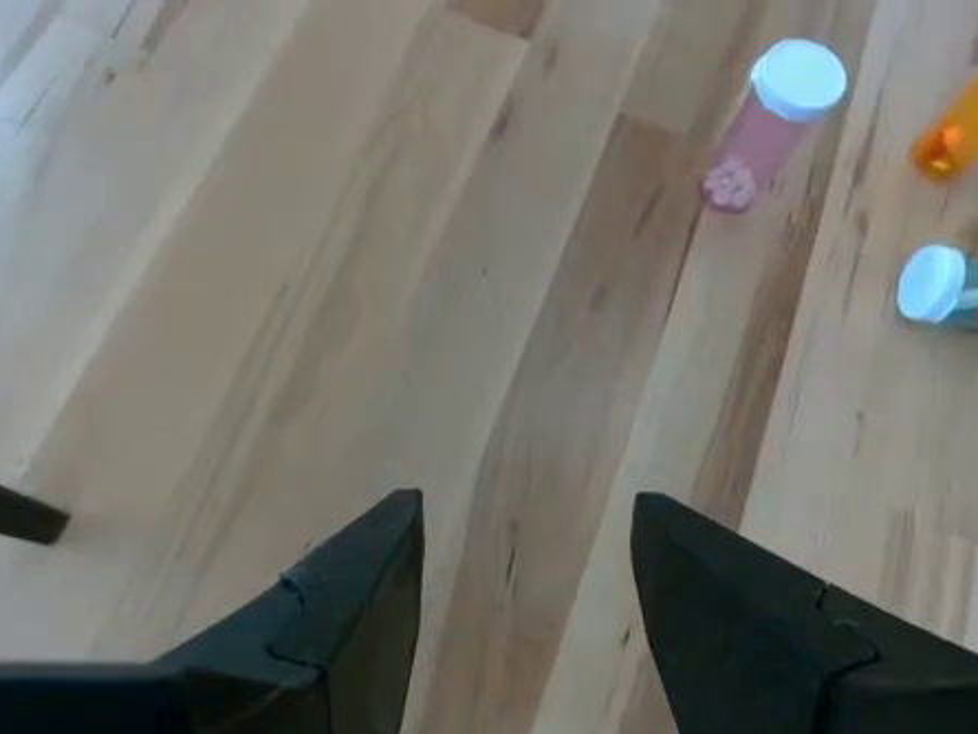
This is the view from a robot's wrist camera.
tool tip to the pink bottle at x=769, y=120, in tool frame
Answer in m. Reply in plain English.
Shift 0.082 m to the right, 0.063 m up and 0.144 m forward.

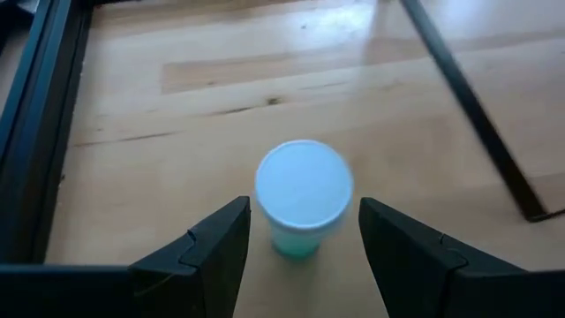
tool tip to the green bottle at x=300, y=199, in tool frame
Answer in m. Reply in plain English.
Shift 0.006 m to the left, 0.021 m up and 0.030 m back.

